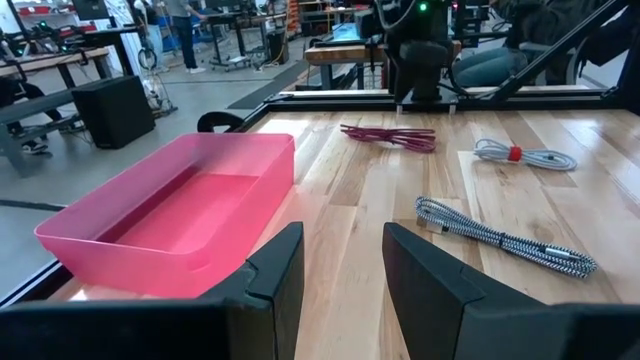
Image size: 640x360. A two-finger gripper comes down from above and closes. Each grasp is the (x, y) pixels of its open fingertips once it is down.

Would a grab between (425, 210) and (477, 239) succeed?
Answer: No

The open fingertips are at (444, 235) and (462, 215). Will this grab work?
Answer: Yes

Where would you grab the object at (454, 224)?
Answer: [[491, 255], [510, 231]]

